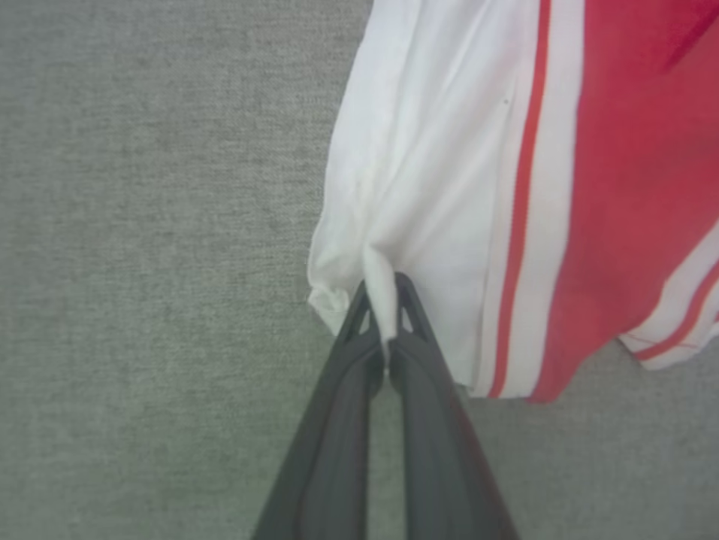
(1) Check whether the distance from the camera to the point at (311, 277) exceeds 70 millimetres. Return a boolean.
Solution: True
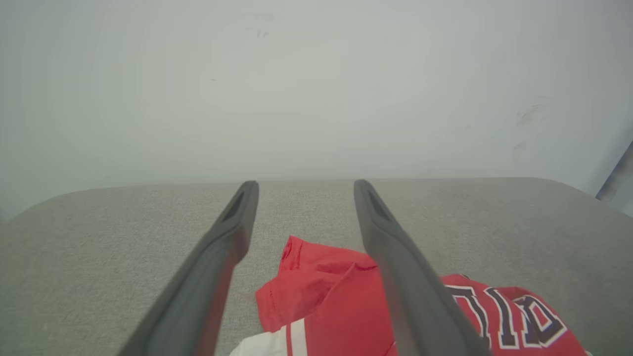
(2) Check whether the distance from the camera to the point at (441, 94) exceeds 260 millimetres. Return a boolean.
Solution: True
